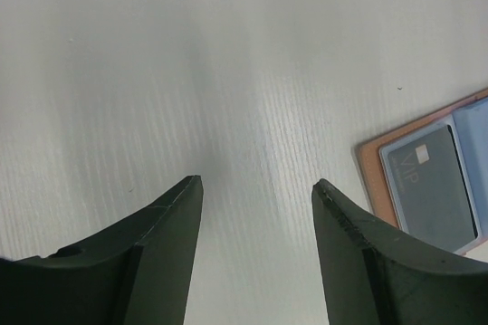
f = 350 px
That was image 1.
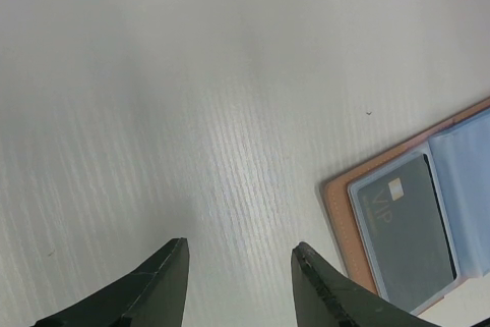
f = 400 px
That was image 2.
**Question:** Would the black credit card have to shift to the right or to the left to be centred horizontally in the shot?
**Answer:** left

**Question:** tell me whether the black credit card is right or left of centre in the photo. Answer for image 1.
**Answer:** right

